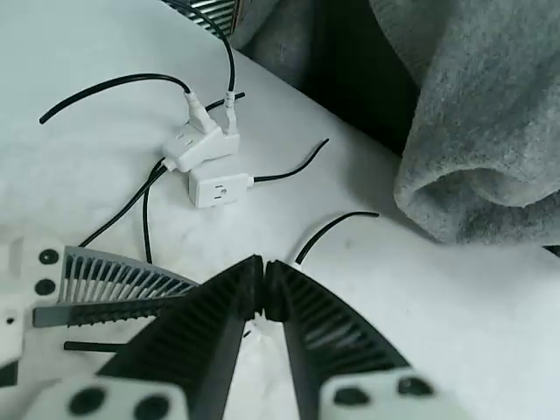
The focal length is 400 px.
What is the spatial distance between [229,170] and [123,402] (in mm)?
299

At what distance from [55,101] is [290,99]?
267 mm

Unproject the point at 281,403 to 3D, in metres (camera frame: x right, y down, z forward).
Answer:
(0.004, 0.135, 0.274)

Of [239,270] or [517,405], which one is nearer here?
[239,270]

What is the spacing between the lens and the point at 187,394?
0.08 meters

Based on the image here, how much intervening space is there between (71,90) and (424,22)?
13.95 inches

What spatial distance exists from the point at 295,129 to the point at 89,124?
22.2 cm

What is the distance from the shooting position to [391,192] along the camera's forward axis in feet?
1.45

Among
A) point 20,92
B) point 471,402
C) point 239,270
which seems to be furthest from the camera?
point 20,92

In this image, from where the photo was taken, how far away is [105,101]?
425 millimetres

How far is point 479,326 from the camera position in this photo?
1.170 feet

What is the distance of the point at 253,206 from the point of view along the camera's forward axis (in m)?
0.38

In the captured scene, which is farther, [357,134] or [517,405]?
[357,134]

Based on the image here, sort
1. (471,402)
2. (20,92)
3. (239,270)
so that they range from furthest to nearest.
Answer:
(20,92), (471,402), (239,270)

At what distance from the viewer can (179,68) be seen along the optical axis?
0.49 metres

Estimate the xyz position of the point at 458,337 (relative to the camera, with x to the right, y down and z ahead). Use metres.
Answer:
(0.158, 0.113, 0.344)

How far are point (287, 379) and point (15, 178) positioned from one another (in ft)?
0.91

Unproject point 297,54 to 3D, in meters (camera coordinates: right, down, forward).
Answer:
(0.027, -0.189, 0.498)

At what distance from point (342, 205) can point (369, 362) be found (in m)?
0.33

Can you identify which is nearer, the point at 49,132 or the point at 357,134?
the point at 49,132

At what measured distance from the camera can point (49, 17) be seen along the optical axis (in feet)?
1.61

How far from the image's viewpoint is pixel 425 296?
0.36 meters

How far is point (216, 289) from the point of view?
11.4cm
